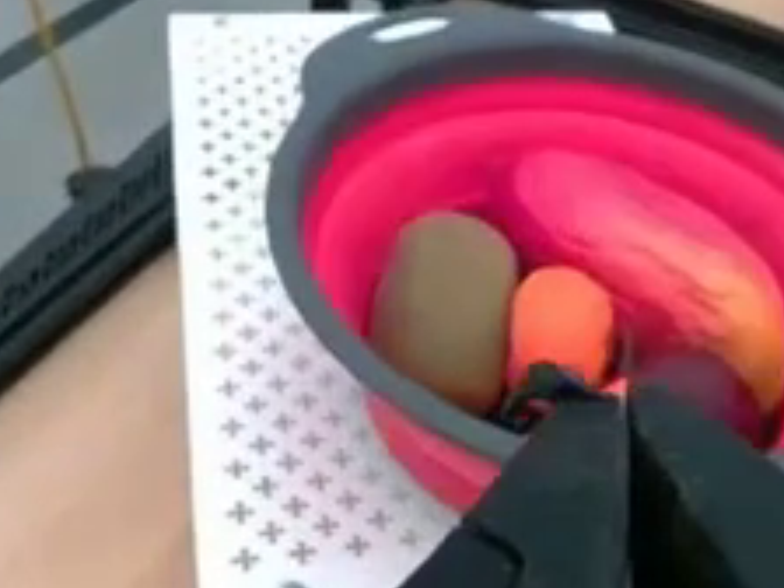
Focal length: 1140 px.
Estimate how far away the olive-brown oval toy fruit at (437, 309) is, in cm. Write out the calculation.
Actual size ≈ 4.0 cm
Edges: (377, 302), (509, 318)
Size in the image = √((509 - 377)² + (318 - 302)²) = 133 px
Depth = focal length · actual size / size in the image = 1140 · 4.0 / 133 = 34.3 cm
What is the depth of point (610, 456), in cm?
8.7
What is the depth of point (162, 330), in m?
0.558
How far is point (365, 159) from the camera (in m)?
0.373
